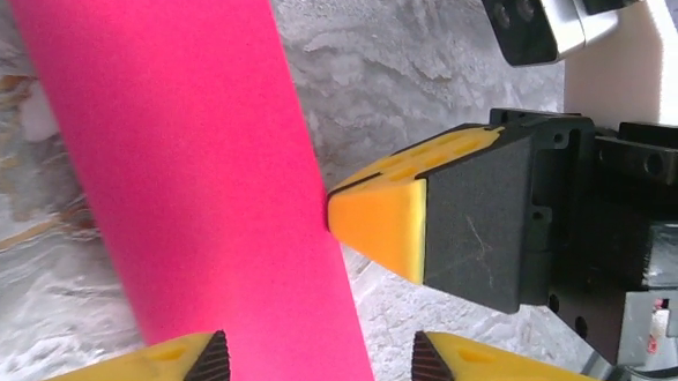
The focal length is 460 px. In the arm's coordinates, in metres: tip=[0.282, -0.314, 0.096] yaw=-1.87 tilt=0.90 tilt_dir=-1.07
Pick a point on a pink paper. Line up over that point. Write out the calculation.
Pink paper: at (140, 6)
Going straight down, the gripper lands at: (194, 325)
Offset right in the image ≈ -0.027 m
Offset up in the image ≈ 0.086 m
Image right, in the arm's axes = (cos(yaw), sin(yaw)) = (cos(-1.87), sin(-1.87)) = (-0.295, -0.956)
Image up, in the arm's axes = (-sin(yaw), cos(yaw)) = (0.956, -0.295)
Move = offset right · image right + offset up · image up = -0.027 · (-0.295, -0.956) + 0.086 · (0.956, -0.295) = (0.090, 0.000) m
Goal = tip + move = (0.282, -0.314) + (0.090, 0.000) = (0.372, -0.314) m
Length of the move = √(0.090² + 0.000²) = 0.090 m
Already lined up (within 0.02 m)? 0.090 ≥ 0.02, so no
